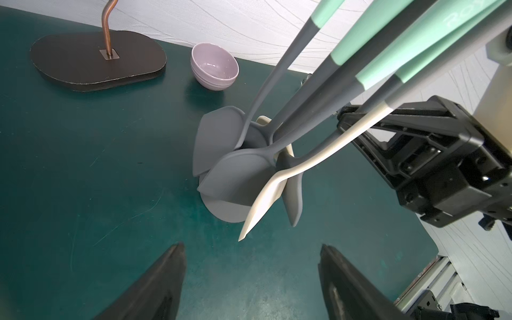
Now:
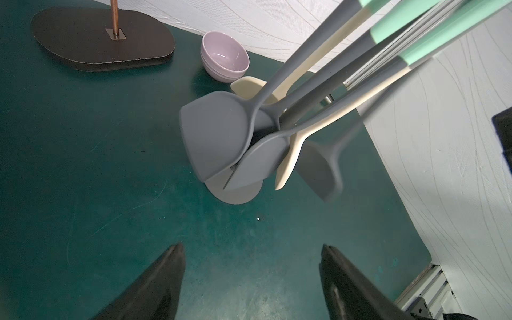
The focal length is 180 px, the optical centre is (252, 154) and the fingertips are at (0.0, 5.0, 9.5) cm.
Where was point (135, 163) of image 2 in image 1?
[132, 174]
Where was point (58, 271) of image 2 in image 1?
[61, 281]
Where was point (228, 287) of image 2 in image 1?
[227, 289]
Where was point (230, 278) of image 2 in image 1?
[229, 280]
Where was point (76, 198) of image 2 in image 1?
[78, 211]
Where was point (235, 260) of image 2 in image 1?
[234, 262]
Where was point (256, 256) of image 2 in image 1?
[254, 258]
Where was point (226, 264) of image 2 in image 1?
[224, 266]
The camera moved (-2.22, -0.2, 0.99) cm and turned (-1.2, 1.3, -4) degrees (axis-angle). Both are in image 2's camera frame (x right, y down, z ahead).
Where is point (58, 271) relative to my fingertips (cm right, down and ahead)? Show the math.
Match in image 1: (61, 281)
Lens distortion: small, but non-square pixels can throw off triangulation
Depth by eye ≈ 20.4 cm
Right of the camera ≈ -22.2 cm
Down from the camera ≈ 12.6 cm
From the fingertips = (right, down, depth) − fingertips = (-22.2, 12.6, 20.4) − (0.0, 5.0, 9.5) = (-22.2, 7.6, 10.9) cm
Between the fingers? no
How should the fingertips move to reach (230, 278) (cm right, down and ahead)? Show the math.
Match in image 1: (229, 280)
Lens distortion: small
With the camera's turn undone = (229, 280) rotated by (1.2, -1.3, 4) degrees = (217, 273)
Shift in x = 217 − 230 = -13 px
Pixels from centre = 217 − 252 = -35 px
Depth = (focal length × move right − pixels from centre × move ahead) ÷ shift = (180 × (-2.22) − (-35) × 0.99) ÷ (-13) = (-399.6 − (-34.65)) ÷ (-13) = -364.95 ÷ (-13) = 28.1 cm
Right of the camera ≈ -3.5 cm
Down from the camera ≈ 18.2 cm
From the fingertips = (right, down, depth) − fingertips = (-3.5, 18.2, 28.1) − (0.0, 5.0, 9.5) = (-3.5, 13.2, 18.6) cm
Between the fingers? no
